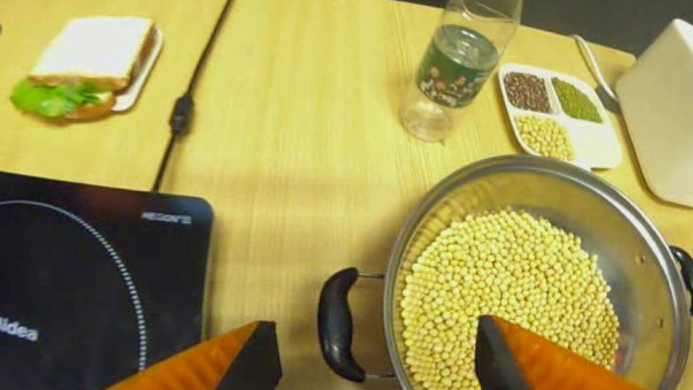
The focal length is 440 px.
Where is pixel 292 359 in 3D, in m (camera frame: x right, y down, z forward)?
(-0.041, 0.137, 0.291)

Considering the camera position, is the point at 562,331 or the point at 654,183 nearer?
the point at 562,331

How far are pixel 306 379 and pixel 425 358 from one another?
0.282 ft

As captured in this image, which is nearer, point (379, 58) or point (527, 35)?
point (379, 58)

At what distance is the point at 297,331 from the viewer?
11.95 inches

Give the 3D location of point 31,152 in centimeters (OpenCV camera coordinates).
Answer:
(-30.1, -3.4, 32.7)

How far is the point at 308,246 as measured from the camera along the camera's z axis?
1.122 feet

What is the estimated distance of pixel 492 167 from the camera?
0.32m

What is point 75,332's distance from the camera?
0.22 meters

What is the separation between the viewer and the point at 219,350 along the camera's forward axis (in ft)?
0.43

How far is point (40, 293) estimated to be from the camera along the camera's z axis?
0.23 meters

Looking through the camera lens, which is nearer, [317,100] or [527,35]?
[317,100]

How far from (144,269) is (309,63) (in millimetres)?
309

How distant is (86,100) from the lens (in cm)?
33.1

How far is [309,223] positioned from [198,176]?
10.7 centimetres

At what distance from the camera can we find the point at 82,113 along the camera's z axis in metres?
0.34

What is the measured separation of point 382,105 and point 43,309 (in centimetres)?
37.5

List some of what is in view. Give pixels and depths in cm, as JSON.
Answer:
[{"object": "sandwich", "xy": [87, 61], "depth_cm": 34.1}, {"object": "pale wood-grain desk", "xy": [309, 101], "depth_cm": 42.2}, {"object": "induction cooktop", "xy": [38, 303], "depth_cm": 22.3}]
